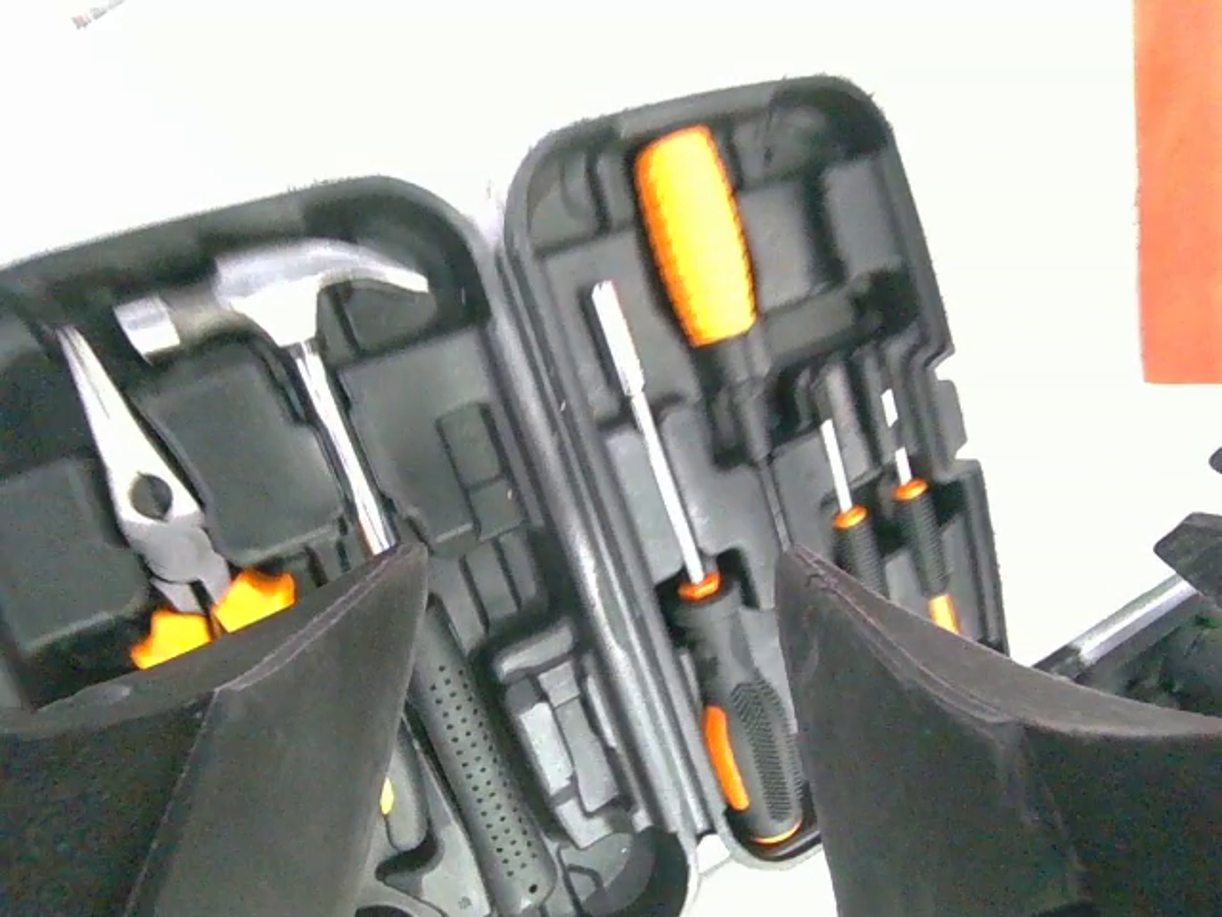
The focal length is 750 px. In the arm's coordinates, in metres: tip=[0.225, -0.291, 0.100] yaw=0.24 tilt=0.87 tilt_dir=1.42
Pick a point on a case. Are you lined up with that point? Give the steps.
Case: at (489, 419)
Where the gripper would land, going straight down: (503, 513)
Offset right in the picture ~ -0.004 m
Offset up in the picture ~ 0.028 m
Picture right, in the arm's axes = (cos(yaw), sin(yaw)) = (cos(0.24), sin(0.24)) = (0.971, 0.238)
Picture up, in the arm's axes = (-sin(yaw), cos(yaw)) = (-0.238, 0.971)
Move = offset right * picture right + offset up * picture up = -0.004 * (0.971, 0.238) + 0.028 * (-0.238, 0.971) = (-0.011, 0.026) m
Target = tip + move = (0.225, -0.291) + (-0.011, 0.026) = (0.214, -0.265) m
Distance to move = sqrt((-0.011)**2 + 0.026**2) = 0.028 m
Lined up (within 0.02 m)? 0.028 >= 0.02, so no
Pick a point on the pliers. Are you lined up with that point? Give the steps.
Pliers: at (159, 514)
Where the gripper would land, going straight down: (503, 513)
Offset right in the picture ~ -0.085 m
Offset up in the picture ~ 0.004 m
Picture right, in the arm's axes = (cos(yaw), sin(yaw)) = (cos(0.24), sin(0.24)) = (0.971, 0.238)
Picture up, in the arm's axes = (-sin(yaw), cos(yaw)) = (-0.238, 0.971)
Move = offset right * picture right + offset up * picture up = -0.085 * (0.971, 0.238) + 0.004 * (-0.238, 0.971) = (-0.083, -0.016) m
Target = tip + move = (0.225, -0.291) + (-0.083, -0.016) = (0.142, -0.307) m
Distance to move = sqrt((-0.083)**2 + (-0.016)**2) = 0.085 m
Lined up (within 0.02 m)? 0.085 >= 0.02, so no
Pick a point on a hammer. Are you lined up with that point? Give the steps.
Hammer: at (264, 287)
Where the gripper would land, going straight down: (503, 513)
Offset right in the picture ~ -0.059 m
Offset up in the picture ~ 0.061 m
Picture right, in the arm's axes = (cos(yaw), sin(yaw)) = (cos(0.24), sin(0.24)) = (0.971, 0.238)
Picture up, in the arm's axes = (-sin(yaw), cos(yaw)) = (-0.238, 0.971)
Move = offset right * picture right + offset up * picture up = -0.059 * (0.971, 0.238) + 0.061 * (-0.238, 0.971) = (-0.072, 0.045) m
Target = tip + move = (0.225, -0.291) + (-0.072, 0.045) = (0.153, -0.246) m
Distance to move = sqrt((-0.072)**2 + 0.045**2) = 0.085 m
Lined up (within 0.02 m)? 0.085 >= 0.02, so no
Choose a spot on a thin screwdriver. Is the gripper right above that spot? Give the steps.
Thin screwdriver: at (913, 501)
Where the gripper would land, going straight down: (503, 513)
Offset right in the picture ~ 0.151 m
Offset up in the picture ~ -0.004 m
Picture right, in the arm's axes = (cos(yaw), sin(yaw)) = (cos(0.24), sin(0.24)) = (0.971, 0.238)
Picture up, in the arm's axes = (-sin(yaw), cos(yaw)) = (-0.238, 0.971)
Move = offset right * picture right + offset up * picture up = 0.151 * (0.971, 0.238) + (-0.004) * (-0.238, 0.971) = (0.148, 0.032) m
Target = tip + move = (0.225, -0.291) + (0.148, 0.032) = (0.373, -0.259) m
Distance to move = sqrt(0.148**2 + 0.032**2) = 0.151 m
Lined up (within 0.02 m)? 0.151 >= 0.02, so no
